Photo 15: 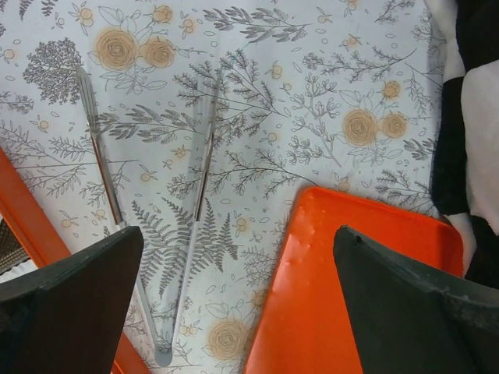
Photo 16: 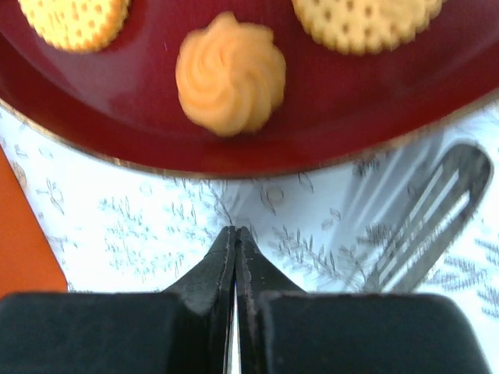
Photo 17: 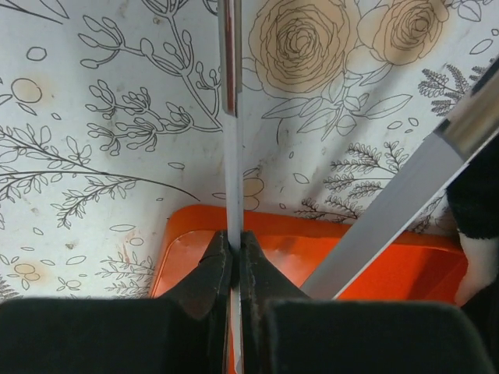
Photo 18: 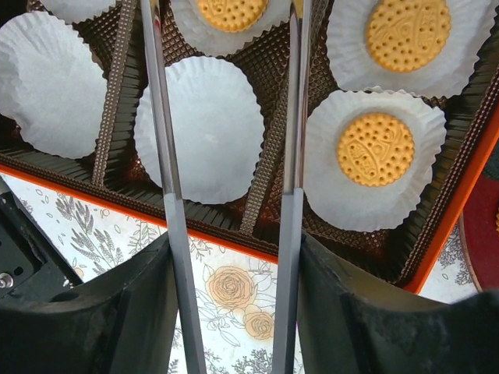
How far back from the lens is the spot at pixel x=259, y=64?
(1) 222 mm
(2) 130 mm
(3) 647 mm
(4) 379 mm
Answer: (1) 222 mm
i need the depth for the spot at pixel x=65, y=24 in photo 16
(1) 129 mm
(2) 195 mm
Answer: (1) 129 mm
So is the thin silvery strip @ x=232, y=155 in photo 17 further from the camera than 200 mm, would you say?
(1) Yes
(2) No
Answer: (2) No
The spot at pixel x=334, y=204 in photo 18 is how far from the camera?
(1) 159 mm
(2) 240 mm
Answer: (2) 240 mm
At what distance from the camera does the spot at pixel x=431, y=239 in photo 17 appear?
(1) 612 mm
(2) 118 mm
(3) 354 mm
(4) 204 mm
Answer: (4) 204 mm
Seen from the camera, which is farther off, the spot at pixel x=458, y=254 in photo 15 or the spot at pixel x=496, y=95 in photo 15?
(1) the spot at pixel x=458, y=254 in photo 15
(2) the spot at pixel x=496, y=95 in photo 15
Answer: (1) the spot at pixel x=458, y=254 in photo 15
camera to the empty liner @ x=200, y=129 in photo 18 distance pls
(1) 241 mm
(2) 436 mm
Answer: (1) 241 mm
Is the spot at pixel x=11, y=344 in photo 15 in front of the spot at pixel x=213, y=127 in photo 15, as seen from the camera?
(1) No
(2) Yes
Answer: (2) Yes
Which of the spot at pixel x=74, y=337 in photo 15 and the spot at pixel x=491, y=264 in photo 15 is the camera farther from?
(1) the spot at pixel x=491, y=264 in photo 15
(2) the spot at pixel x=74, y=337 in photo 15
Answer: (1) the spot at pixel x=491, y=264 in photo 15
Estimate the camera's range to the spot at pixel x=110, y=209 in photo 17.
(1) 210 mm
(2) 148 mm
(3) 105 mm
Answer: (2) 148 mm
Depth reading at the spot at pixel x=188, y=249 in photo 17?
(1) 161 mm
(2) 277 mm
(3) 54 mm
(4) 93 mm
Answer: (1) 161 mm
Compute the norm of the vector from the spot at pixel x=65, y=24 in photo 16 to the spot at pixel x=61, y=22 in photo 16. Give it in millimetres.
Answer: 2 mm
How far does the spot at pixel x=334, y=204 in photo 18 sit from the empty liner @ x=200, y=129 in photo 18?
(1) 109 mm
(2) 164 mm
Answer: (1) 109 mm
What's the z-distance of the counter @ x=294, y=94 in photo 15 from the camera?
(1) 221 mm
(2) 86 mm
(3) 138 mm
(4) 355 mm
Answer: (4) 355 mm
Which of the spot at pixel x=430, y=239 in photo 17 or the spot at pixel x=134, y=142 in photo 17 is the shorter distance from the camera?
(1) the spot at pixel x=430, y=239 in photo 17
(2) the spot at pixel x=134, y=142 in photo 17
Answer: (2) the spot at pixel x=134, y=142 in photo 17
